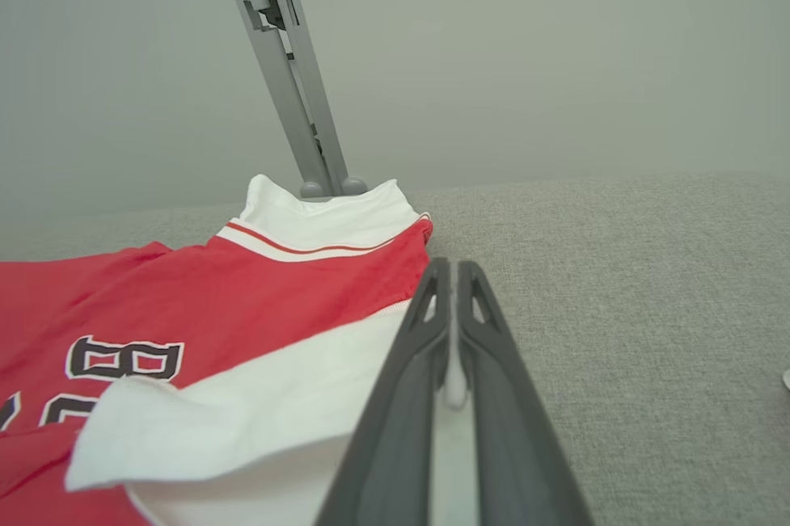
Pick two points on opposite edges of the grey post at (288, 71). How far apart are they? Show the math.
Real size ≈ 8.2 cm
Edge pixels: (264, 79), (317, 62)
Apparent size = sqrt((317 - 264)^2 + (79 - 62)^2) = 56 px
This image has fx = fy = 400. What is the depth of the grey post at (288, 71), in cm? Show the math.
Distance = focal length * real size / apparent size = 400 * 8.2 / 56 = 58.6 cm
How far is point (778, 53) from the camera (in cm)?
51.9
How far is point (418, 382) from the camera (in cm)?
6.8
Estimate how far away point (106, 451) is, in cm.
11.3
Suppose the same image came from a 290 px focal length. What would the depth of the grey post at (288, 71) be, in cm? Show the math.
Distance = focal length * real size / apparent size = 290 * 8.2 / 56 = 42.5 cm
